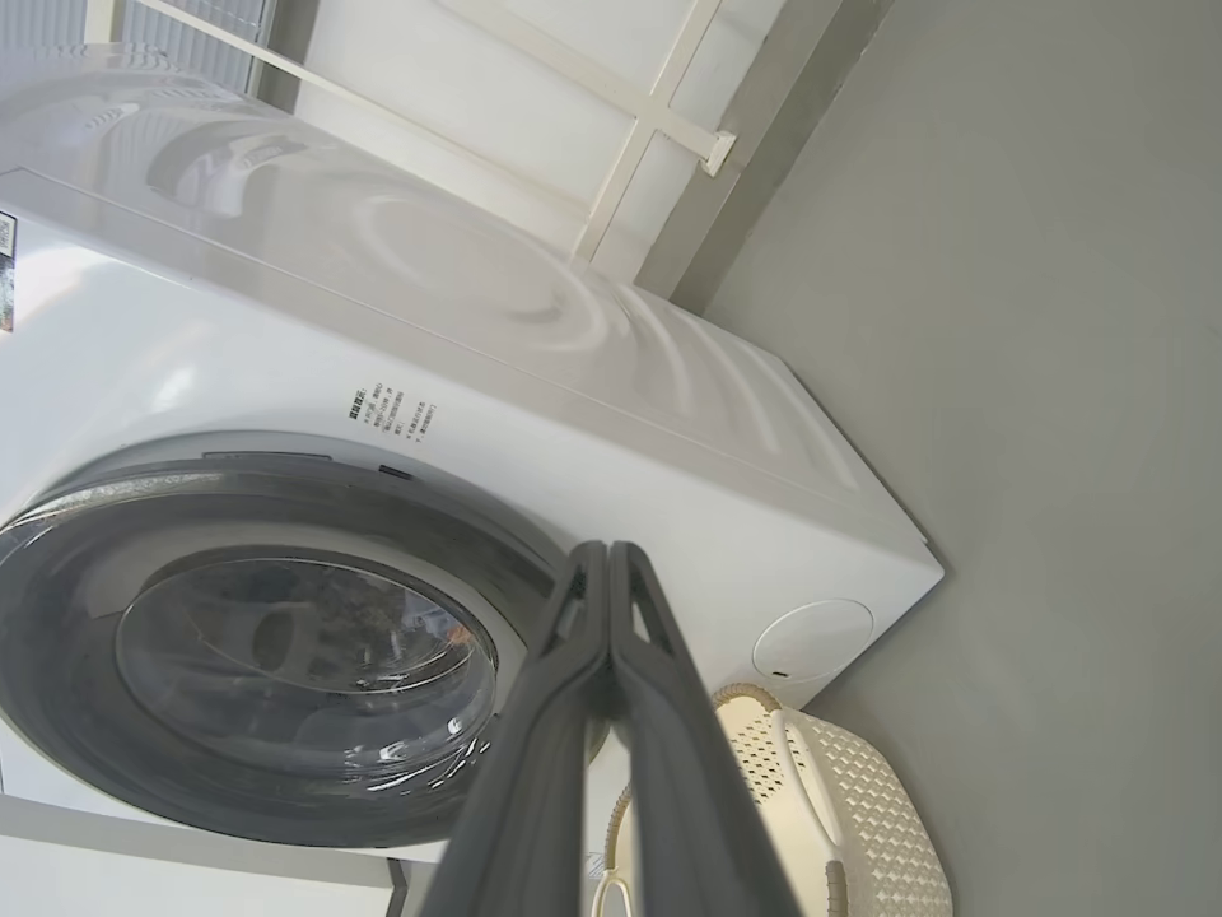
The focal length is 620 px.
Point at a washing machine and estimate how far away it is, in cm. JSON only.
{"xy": [224, 415], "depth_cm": 34.2}
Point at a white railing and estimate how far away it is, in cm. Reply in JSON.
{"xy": [648, 103], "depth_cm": 92.4}
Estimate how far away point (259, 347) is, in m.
0.323
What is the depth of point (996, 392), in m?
0.507
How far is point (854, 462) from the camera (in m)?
0.559
